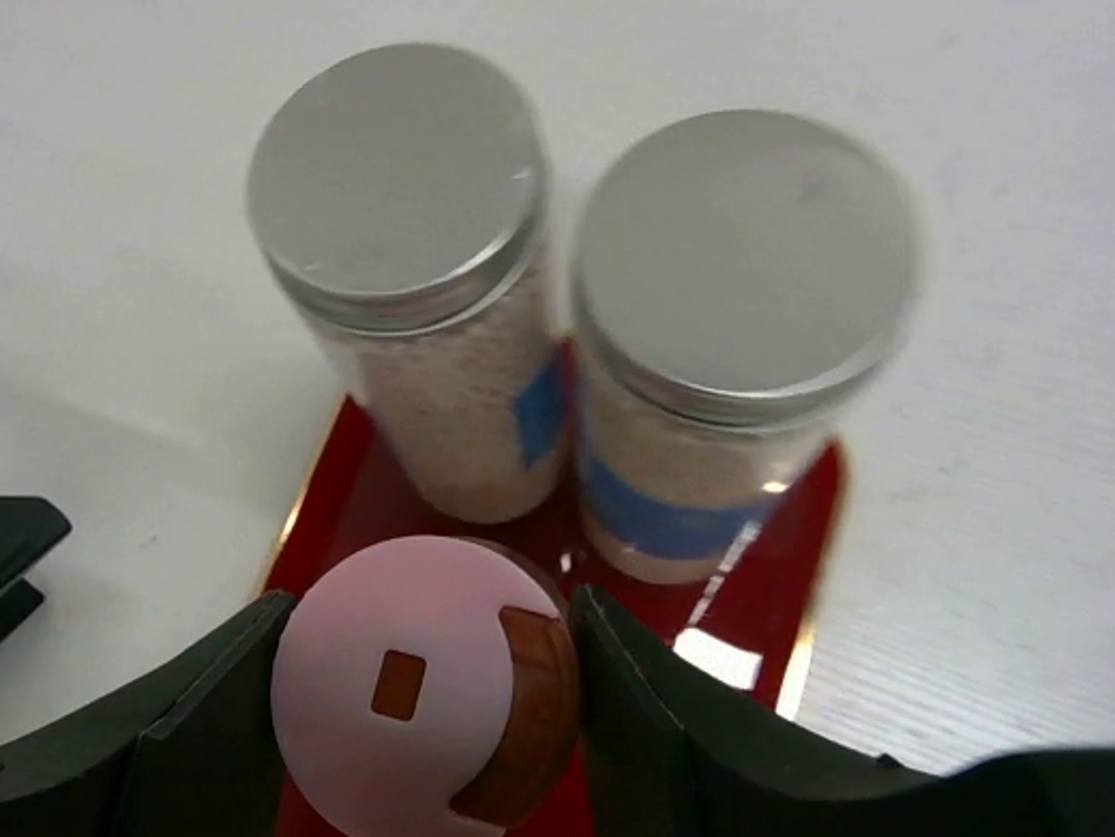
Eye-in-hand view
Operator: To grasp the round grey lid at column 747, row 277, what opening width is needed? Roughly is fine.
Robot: 6cm
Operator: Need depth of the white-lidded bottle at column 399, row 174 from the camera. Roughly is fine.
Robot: 16cm
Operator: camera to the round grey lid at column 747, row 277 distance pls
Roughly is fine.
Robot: 14cm
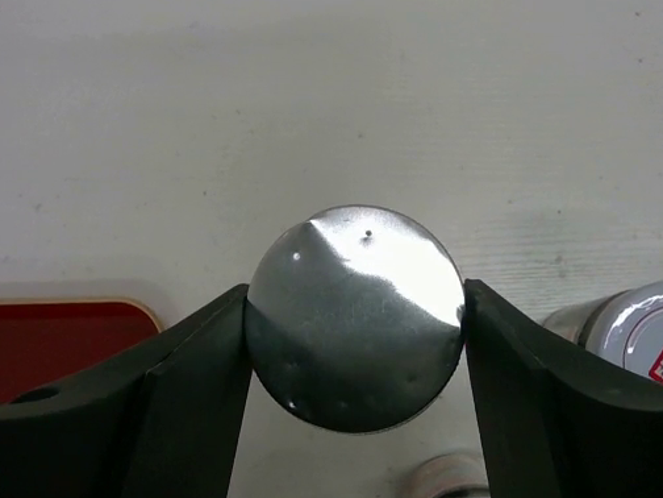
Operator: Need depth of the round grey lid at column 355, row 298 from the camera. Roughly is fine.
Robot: 13cm
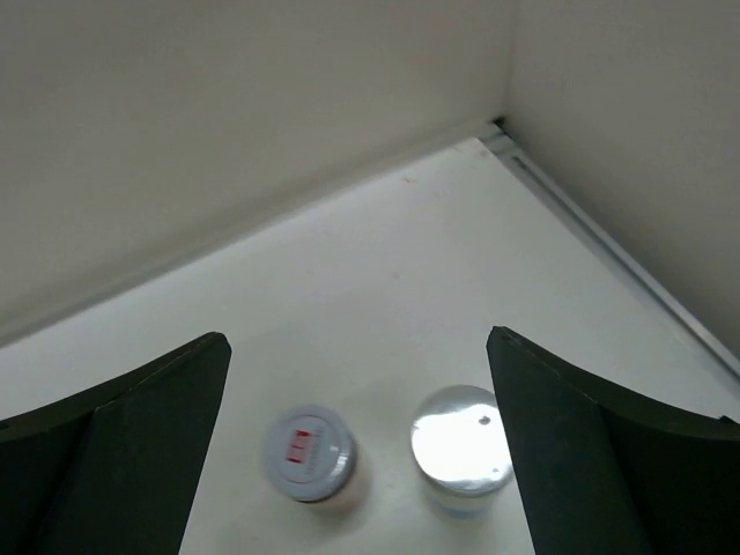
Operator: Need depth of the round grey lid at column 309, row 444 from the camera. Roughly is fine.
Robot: 30cm
